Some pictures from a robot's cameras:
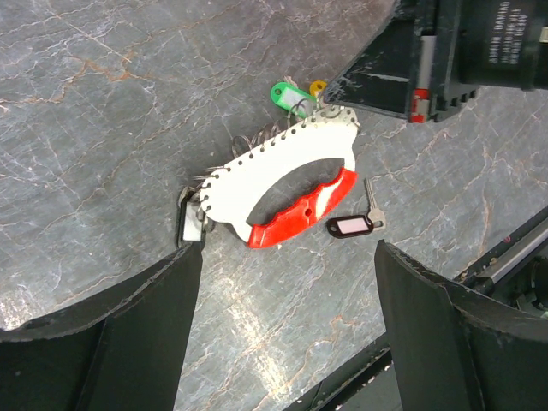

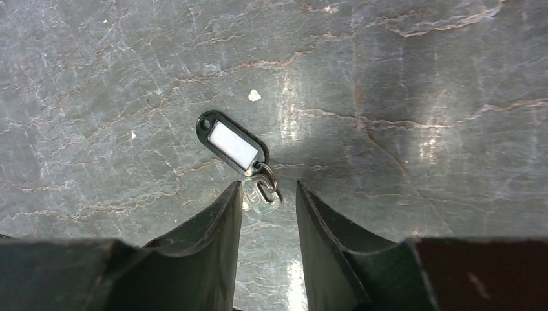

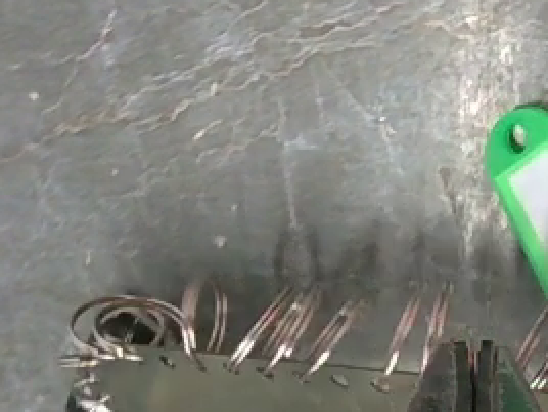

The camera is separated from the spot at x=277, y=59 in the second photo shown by 0.140 m.
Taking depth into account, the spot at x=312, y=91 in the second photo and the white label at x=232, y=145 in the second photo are 0.055 m apart.
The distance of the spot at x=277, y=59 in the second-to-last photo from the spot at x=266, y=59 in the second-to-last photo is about 0.006 m.
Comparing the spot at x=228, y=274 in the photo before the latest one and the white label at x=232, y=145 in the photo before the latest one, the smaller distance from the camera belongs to the spot at x=228, y=274 in the photo before the latest one.
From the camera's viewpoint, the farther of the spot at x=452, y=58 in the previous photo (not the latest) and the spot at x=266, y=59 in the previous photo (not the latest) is the spot at x=266, y=59 in the previous photo (not the latest).
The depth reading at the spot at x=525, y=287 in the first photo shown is 0.441 m.
